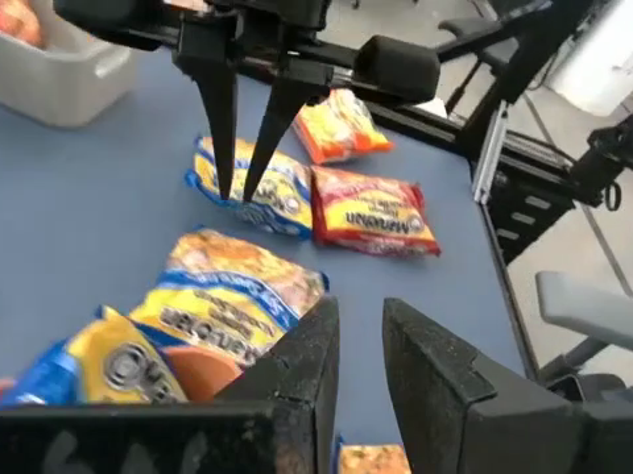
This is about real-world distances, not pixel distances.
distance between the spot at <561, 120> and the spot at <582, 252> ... 60.6 inches
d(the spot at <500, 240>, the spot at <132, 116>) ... 25.3 inches
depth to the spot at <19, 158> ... 15.0 inches
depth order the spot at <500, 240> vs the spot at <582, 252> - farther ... the spot at <582, 252>
